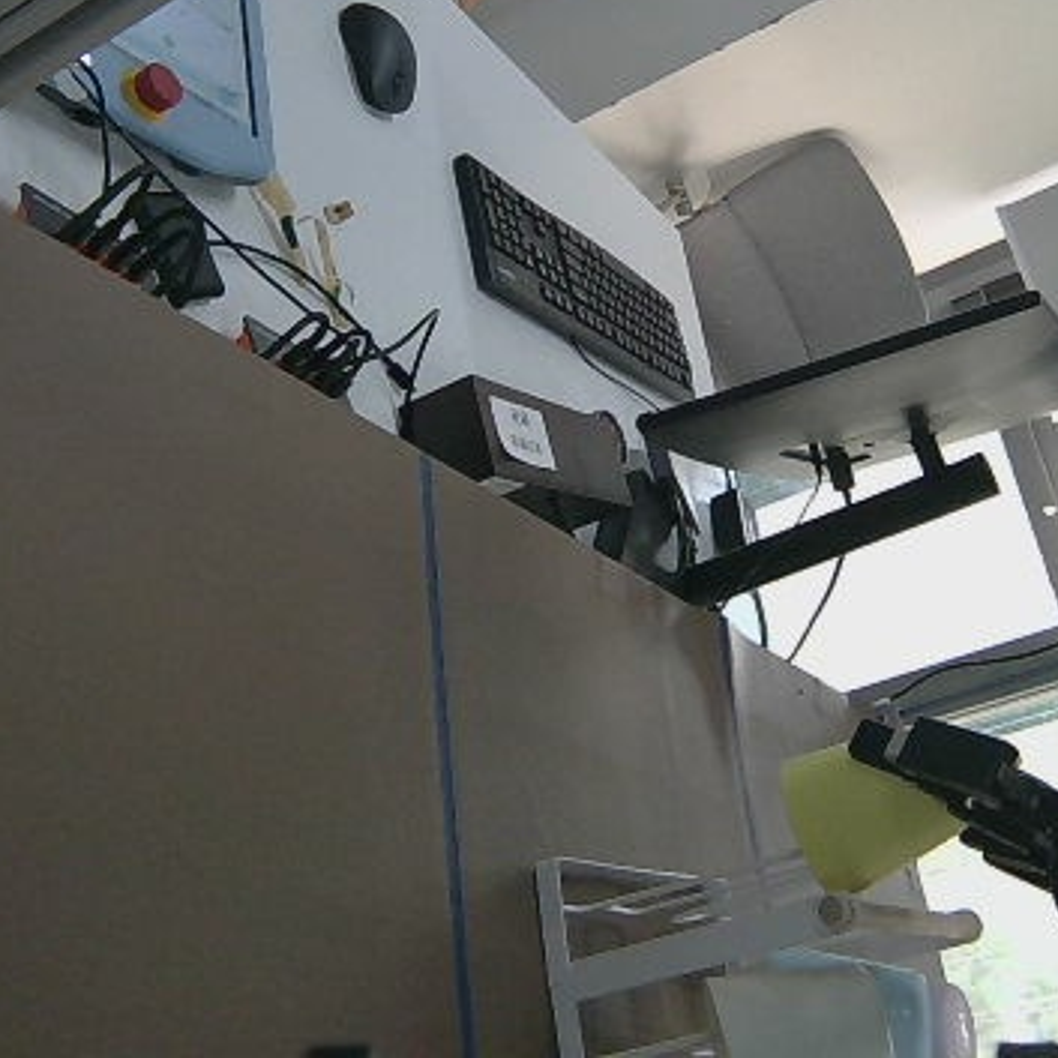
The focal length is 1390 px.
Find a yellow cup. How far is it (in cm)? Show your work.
Pixel: (864, 825)
Opposite edges: (798, 842), (901, 781)
Apparent span = √((901 - 798)² + (842 - 781)²) = 120 px
Real span ≈ 6.5 cm
Depth = focal length × real span / apparent span = 1390 × 6.5 / 120 = 75.3 cm
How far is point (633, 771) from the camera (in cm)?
93.0
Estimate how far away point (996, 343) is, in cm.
102.9
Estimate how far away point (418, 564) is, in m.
0.797
